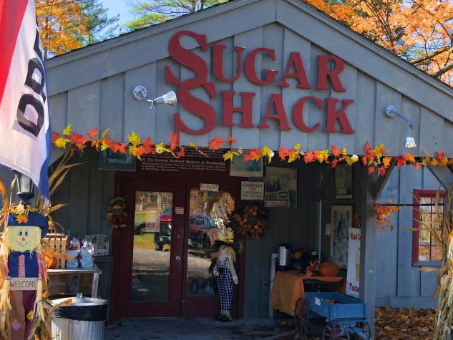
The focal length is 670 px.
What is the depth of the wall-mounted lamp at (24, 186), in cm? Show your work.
Endpoints: (24, 175), (24, 205)
Physical size ~ 28.0 cm
Apparent size = 205 - 175 = 30 px
Distance from the camera = focal length * physical size / apparent size = 670 * 28.0 / 30 = 625.3 cm
